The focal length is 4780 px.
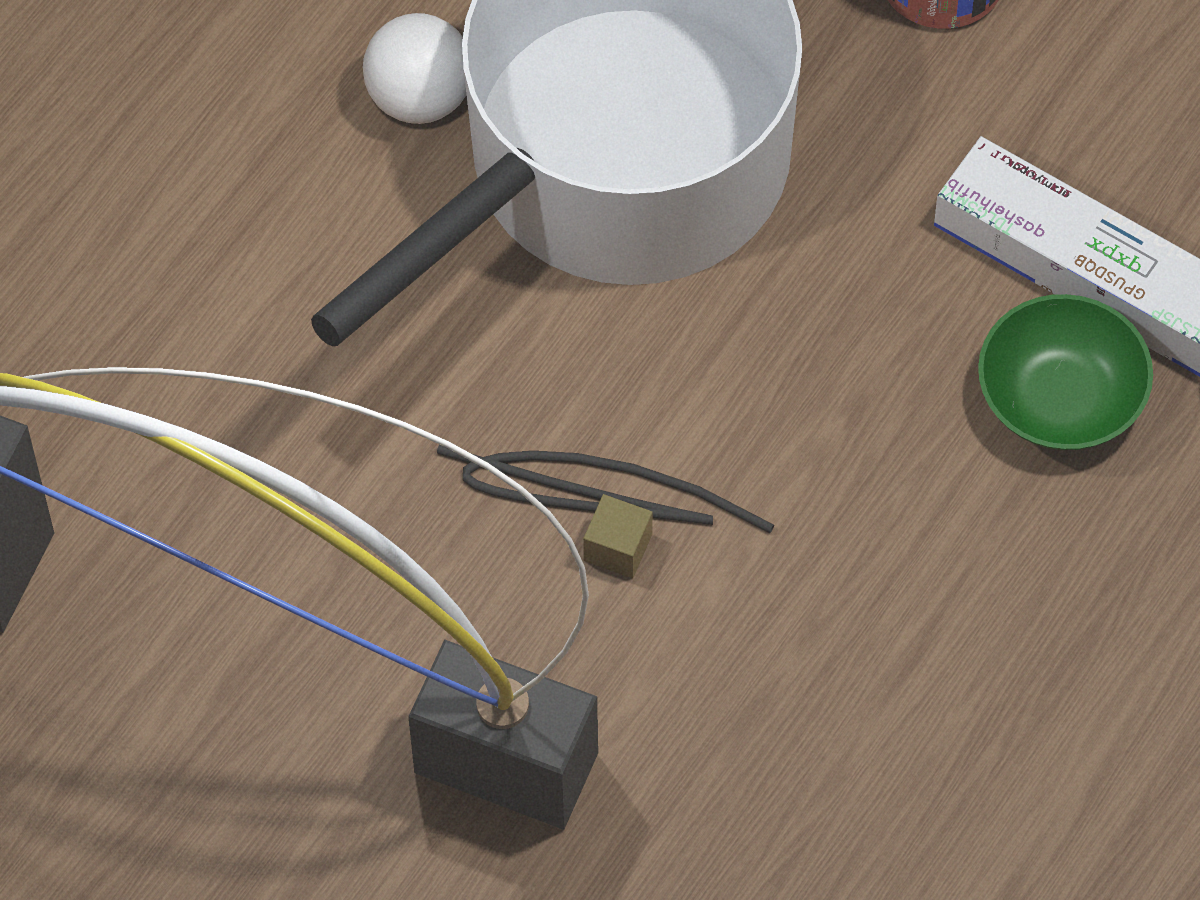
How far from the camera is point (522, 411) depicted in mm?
2829

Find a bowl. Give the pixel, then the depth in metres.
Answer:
(1065, 371), 2.834 metres

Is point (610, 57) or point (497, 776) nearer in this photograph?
point (497, 776)

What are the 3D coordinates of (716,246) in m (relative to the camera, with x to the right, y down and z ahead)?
(0.070, -0.122, 2.853)

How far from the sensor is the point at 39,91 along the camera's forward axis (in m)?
2.931

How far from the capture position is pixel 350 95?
292.8cm

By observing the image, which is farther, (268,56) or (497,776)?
(268,56)

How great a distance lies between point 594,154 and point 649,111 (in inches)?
1.78

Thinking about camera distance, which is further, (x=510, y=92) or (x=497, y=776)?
(x=510, y=92)

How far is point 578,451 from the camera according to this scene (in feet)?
9.242

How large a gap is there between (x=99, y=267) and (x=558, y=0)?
12.77 inches

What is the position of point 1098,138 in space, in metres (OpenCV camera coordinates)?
(0.304, -0.190, 2.911)

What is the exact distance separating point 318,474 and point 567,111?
28.5 centimetres

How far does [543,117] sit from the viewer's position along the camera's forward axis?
291.6 centimetres

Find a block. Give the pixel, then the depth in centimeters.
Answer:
[618,536], 275.7 centimeters

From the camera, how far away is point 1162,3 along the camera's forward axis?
9.691 ft

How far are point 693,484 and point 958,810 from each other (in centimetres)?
25.3

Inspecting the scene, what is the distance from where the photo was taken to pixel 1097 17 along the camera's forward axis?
295.0cm

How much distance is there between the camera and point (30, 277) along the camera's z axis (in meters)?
2.872
